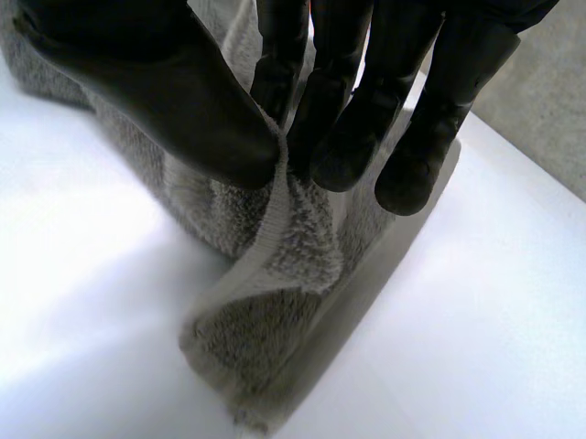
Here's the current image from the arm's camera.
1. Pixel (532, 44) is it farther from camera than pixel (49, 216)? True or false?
true
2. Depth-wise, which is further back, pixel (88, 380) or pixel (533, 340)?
pixel (533, 340)
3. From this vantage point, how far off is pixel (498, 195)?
443 millimeters
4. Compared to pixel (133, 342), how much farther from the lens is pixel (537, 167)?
346 millimeters
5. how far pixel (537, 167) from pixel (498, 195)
166 millimeters
